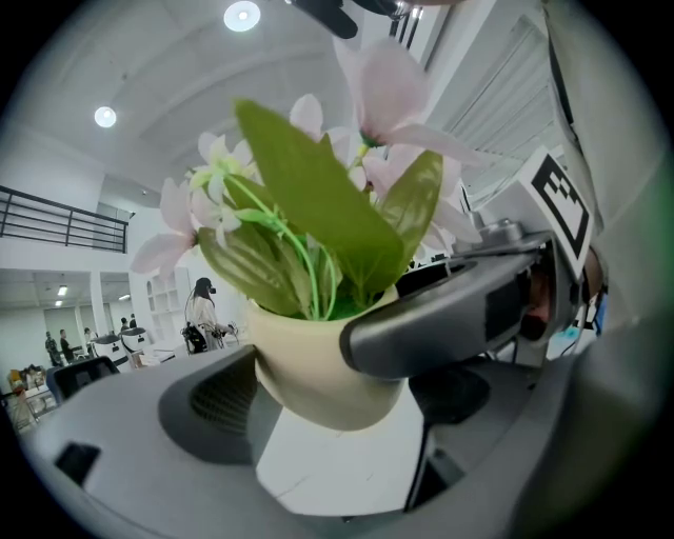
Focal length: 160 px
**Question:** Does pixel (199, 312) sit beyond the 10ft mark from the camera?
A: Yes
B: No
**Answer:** B

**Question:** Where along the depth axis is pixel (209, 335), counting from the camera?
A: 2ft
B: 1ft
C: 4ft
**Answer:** C

